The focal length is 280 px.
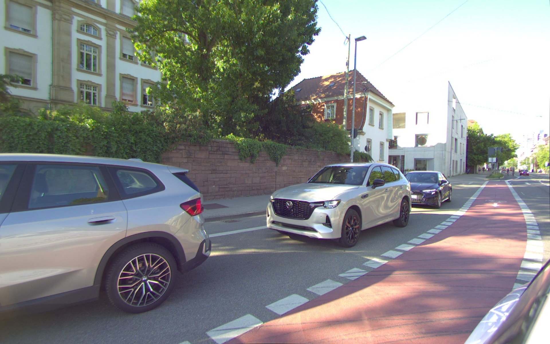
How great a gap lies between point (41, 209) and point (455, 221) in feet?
30.7

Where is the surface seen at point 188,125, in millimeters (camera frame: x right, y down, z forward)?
(-3162, -1579, 10843)

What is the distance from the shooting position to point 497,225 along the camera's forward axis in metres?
7.56

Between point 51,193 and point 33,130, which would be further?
point 33,130

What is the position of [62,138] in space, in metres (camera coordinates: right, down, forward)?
(-6.06, -0.83, 8.25)

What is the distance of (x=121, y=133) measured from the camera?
910 centimetres

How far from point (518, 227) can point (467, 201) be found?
553 centimetres

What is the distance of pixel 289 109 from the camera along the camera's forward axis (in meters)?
18.4

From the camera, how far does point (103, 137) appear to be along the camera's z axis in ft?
28.9

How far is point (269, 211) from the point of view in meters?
6.35

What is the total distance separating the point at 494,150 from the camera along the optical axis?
60.8 metres

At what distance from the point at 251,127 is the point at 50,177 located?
515 inches

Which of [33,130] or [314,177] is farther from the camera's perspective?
[33,130]

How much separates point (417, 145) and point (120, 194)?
155 feet

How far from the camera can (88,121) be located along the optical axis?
28.2 feet

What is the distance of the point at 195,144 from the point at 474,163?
251 feet

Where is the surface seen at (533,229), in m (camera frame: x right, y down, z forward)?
(6.56, 1.46, 7.12)

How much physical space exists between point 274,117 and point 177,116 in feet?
22.0

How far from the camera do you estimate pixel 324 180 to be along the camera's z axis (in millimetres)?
6711

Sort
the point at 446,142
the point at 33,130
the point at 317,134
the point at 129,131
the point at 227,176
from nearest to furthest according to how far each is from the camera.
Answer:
the point at 33,130 → the point at 129,131 → the point at 227,176 → the point at 317,134 → the point at 446,142

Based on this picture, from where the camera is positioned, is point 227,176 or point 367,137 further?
point 367,137

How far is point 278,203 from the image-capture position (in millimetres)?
5989

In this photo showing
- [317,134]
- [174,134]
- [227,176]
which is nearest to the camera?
[174,134]
